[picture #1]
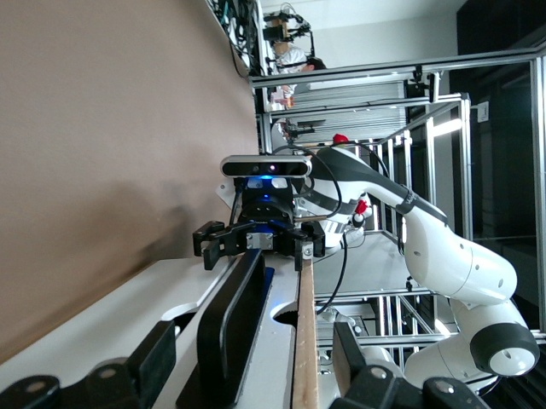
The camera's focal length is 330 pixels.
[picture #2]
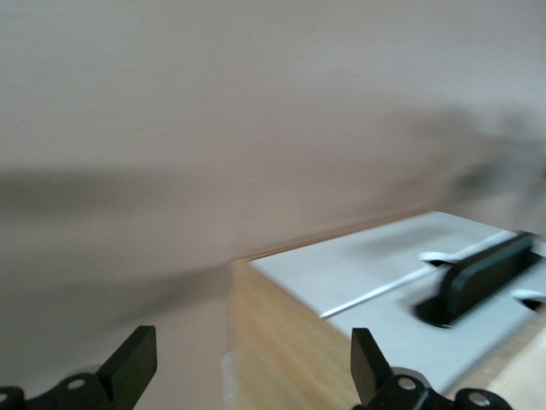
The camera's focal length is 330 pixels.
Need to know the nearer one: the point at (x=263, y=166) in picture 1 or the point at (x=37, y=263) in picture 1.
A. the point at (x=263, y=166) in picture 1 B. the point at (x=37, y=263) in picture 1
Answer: B
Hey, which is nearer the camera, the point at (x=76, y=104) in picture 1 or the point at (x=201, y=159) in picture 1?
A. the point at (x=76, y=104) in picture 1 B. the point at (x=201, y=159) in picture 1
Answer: A
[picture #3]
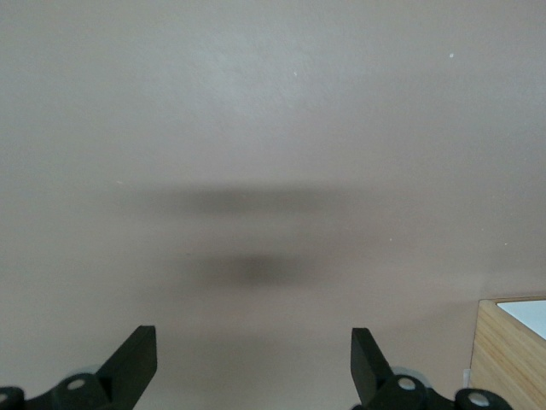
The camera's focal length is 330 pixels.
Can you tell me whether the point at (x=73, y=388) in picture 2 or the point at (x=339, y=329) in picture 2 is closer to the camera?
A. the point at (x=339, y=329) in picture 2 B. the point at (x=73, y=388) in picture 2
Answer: B
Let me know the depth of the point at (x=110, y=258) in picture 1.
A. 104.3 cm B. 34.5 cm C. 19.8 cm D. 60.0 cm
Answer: B
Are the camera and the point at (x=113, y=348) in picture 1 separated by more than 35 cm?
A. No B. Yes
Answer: A
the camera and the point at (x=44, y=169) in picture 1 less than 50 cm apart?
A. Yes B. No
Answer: A
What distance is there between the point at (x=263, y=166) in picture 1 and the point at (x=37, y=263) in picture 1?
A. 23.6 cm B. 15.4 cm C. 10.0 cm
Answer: A
